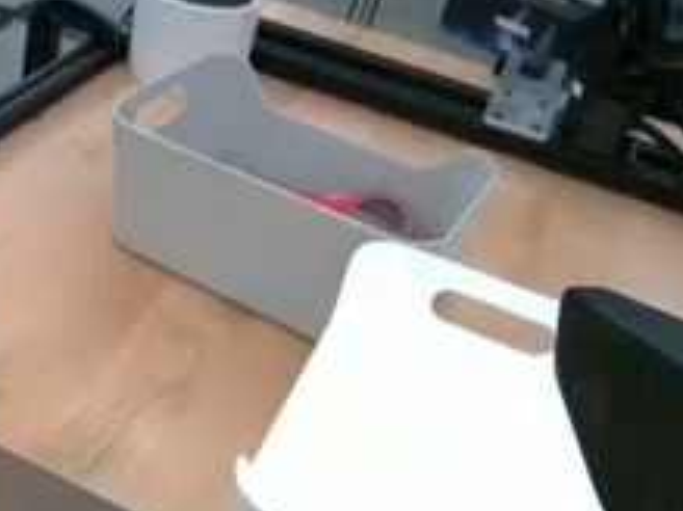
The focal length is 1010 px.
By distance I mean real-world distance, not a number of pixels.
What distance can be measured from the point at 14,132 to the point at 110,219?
115mm

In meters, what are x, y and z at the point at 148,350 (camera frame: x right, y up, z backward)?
(-0.099, -0.048, -0.509)

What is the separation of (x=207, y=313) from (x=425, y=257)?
129 mm

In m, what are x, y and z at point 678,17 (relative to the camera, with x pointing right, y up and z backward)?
(0.229, 0.167, -0.733)

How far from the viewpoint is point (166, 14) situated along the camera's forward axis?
0.725m

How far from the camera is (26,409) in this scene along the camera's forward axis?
0.453m

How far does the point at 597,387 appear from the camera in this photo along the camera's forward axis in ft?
0.346

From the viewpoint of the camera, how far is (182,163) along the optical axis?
0.524 metres

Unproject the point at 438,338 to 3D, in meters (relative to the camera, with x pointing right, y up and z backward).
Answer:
(0.040, -0.036, -0.471)

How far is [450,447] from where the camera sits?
0.403m

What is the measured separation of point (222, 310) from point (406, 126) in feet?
1.013

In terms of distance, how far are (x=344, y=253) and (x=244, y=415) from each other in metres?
0.093

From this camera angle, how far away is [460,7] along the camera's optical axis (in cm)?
338.0

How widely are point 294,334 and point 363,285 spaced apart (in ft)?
0.313

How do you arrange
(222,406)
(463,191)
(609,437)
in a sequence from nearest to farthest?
(609,437) < (222,406) < (463,191)

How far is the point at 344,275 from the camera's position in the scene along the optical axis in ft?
1.702

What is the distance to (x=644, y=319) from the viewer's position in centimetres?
10.2

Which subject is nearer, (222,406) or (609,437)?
(609,437)

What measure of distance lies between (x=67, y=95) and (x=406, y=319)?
0.363 meters

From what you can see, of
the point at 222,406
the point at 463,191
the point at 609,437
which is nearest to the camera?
the point at 609,437

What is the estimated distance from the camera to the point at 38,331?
497 millimetres

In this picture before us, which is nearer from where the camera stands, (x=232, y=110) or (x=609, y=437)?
(x=609, y=437)

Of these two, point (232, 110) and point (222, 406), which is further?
point (232, 110)
